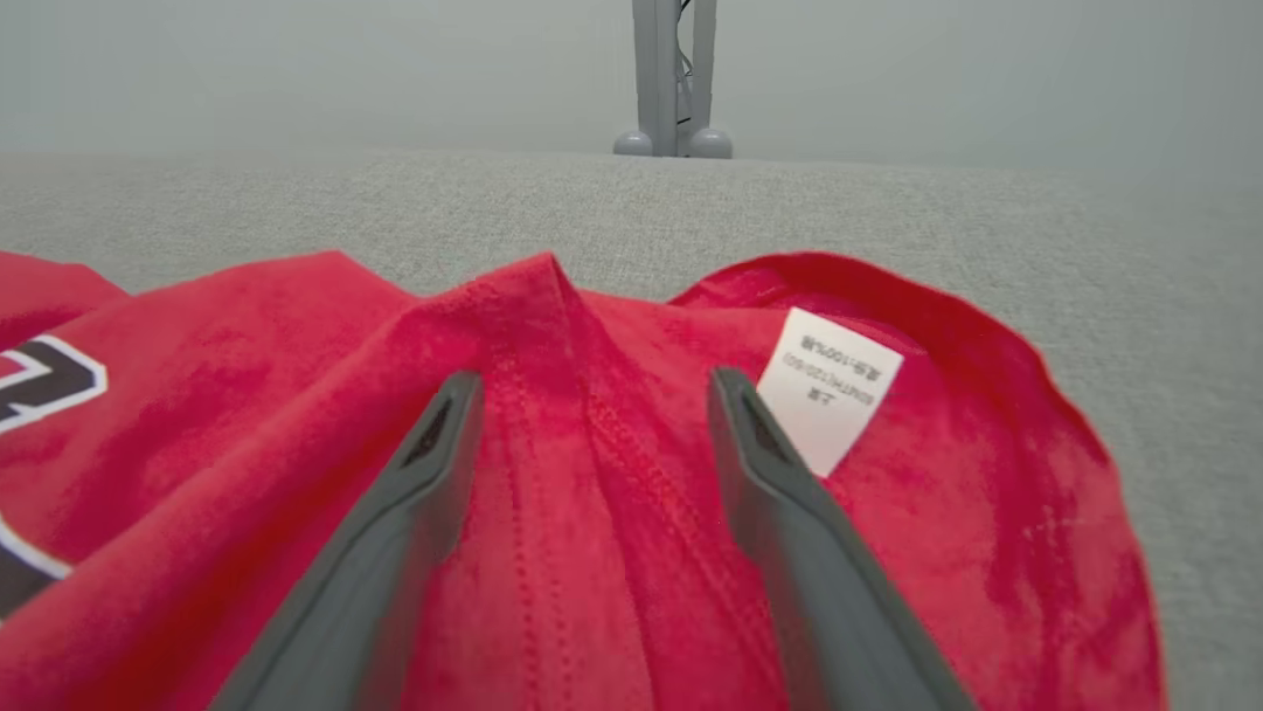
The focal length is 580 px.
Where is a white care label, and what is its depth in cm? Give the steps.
Pixel: (827, 385)
Endpoints: (766, 367), (871, 420)
Apparent size = √((871 - 766)² + (420 - 367)²) = 118 px
Physical size ≈ 2.5 cm
Distance from the camera = focal length × physical size / apparent size = 580 × 2.5 / 118 = 12.3 cm
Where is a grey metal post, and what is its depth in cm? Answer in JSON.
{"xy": [672, 9], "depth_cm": 47.2}
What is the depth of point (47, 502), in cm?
10.6
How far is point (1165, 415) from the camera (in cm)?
13.9
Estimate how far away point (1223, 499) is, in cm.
12.2
